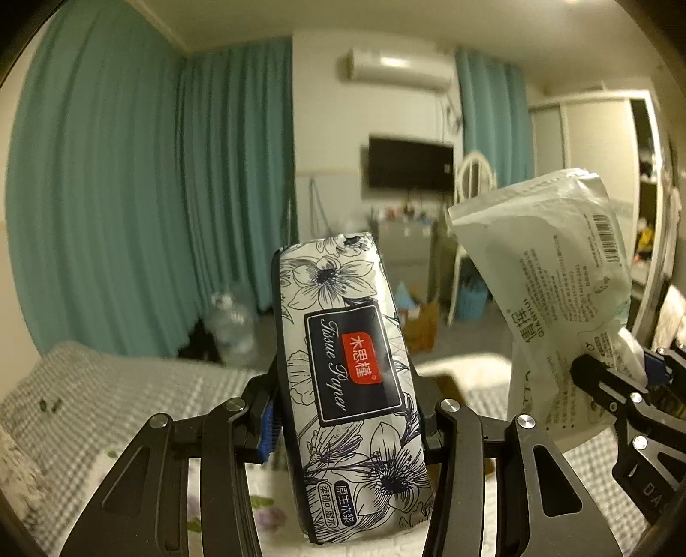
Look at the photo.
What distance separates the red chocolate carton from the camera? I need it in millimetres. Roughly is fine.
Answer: I can't find the red chocolate carton in this picture.
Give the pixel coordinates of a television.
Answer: column 409, row 165
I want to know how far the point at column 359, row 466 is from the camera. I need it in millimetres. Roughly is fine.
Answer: Approximately 60mm
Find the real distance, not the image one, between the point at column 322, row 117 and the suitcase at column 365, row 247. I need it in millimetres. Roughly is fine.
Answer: I can't spot any suitcase.
